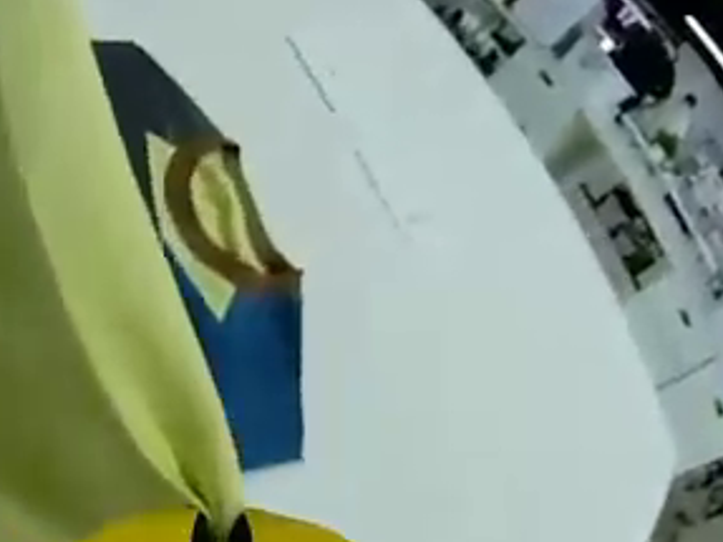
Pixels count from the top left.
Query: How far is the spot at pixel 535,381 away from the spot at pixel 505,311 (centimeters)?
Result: 8 centimeters
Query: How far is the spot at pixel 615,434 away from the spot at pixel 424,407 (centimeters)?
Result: 41 centimeters
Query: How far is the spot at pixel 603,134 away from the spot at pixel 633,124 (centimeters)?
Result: 304 centimeters
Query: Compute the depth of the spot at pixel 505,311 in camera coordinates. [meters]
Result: 0.56 meters
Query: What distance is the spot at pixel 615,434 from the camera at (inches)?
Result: 25 inches
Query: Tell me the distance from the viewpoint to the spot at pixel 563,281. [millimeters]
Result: 739 millimeters
